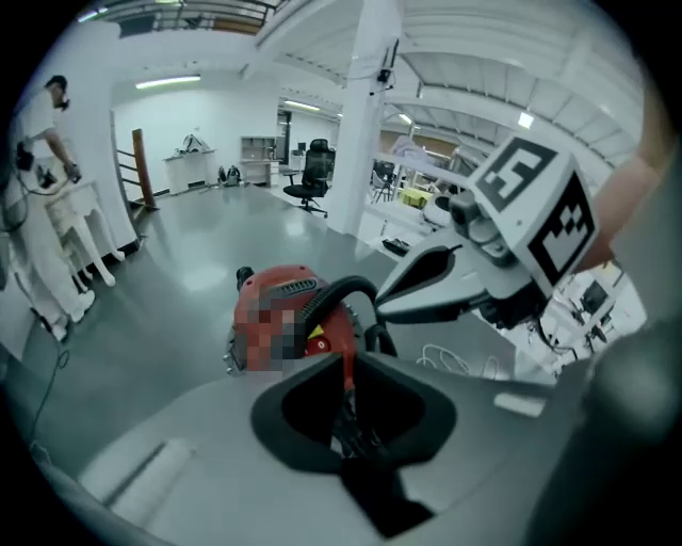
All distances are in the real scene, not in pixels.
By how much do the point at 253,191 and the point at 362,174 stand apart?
2.22m

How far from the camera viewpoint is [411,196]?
2956 mm

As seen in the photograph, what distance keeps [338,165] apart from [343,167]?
6.1 cm

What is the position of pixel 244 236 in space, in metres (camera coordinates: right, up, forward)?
(-0.884, 0.312, 1.250)

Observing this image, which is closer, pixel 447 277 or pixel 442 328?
pixel 447 277

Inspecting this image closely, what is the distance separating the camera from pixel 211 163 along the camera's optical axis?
2485 millimetres

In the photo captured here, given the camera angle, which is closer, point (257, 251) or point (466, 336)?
point (466, 336)

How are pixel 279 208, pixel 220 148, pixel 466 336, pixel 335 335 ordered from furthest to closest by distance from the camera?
pixel 220 148, pixel 279 208, pixel 466 336, pixel 335 335

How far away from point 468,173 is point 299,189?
2074mm

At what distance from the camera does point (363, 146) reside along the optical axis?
1024mm

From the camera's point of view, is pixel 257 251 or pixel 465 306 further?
pixel 257 251

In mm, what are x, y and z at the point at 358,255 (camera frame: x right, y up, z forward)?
(102, 130, 1254)

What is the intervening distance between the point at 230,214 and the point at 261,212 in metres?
0.37

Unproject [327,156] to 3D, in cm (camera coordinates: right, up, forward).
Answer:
(-26.6, 170.8, 205.8)

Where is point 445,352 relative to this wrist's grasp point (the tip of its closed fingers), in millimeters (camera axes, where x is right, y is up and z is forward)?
(513, -366, 593)

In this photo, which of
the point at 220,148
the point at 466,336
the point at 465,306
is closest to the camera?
the point at 465,306

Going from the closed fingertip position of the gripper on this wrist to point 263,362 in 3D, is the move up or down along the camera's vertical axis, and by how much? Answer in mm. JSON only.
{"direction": "down", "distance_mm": 92}

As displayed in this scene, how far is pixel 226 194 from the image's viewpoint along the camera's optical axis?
219.1cm

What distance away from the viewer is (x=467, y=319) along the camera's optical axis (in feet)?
2.94

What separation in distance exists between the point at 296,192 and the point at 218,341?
79.90 inches

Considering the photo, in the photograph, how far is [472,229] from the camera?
0.353 feet

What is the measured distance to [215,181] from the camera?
274.6 cm

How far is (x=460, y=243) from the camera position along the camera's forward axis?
0.416 feet

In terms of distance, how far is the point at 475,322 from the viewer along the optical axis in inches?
34.68

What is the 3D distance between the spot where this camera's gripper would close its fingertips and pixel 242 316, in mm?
248

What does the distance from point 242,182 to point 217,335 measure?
321.0 centimetres

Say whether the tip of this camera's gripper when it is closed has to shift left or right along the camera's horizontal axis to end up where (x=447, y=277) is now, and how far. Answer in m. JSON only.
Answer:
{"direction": "right", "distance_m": 0.075}
